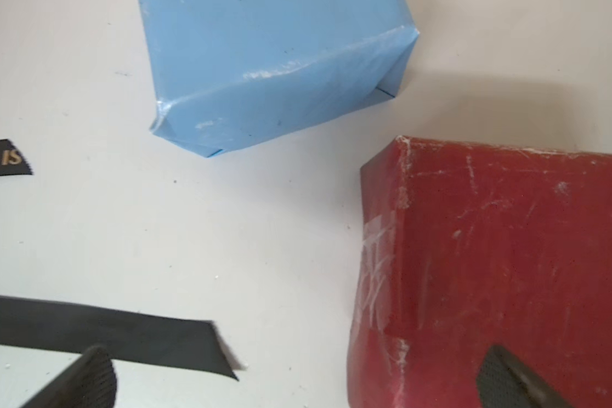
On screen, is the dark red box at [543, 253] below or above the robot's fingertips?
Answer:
Above.
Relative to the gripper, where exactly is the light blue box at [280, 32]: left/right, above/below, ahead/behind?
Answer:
Left: 0 in, up: 2 in and forward: 5 in.
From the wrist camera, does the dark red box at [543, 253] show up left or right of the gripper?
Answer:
Right.
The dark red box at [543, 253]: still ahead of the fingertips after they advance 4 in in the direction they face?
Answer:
Nope.
